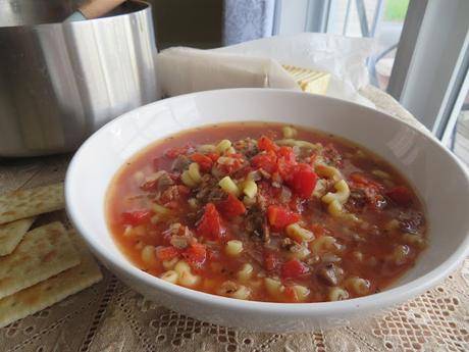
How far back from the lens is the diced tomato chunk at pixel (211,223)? 29 centimeters
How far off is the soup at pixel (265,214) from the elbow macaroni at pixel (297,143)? 7 centimeters
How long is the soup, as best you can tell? 15 centimeters
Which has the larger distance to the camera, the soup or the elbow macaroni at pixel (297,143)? the elbow macaroni
